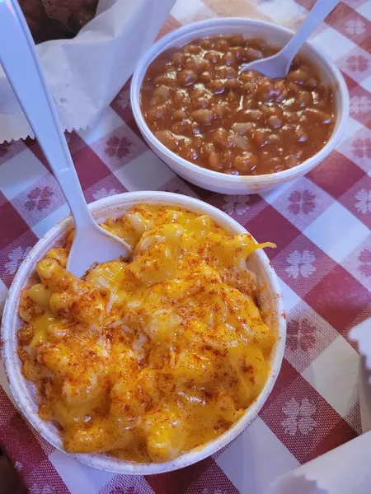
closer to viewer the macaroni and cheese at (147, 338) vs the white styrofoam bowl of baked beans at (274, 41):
the macaroni and cheese
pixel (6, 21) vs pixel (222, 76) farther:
pixel (222, 76)
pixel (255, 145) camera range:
14.6 inches
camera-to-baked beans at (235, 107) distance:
15.0 inches
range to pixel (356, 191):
15.2 inches
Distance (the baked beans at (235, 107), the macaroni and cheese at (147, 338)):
5.5 inches
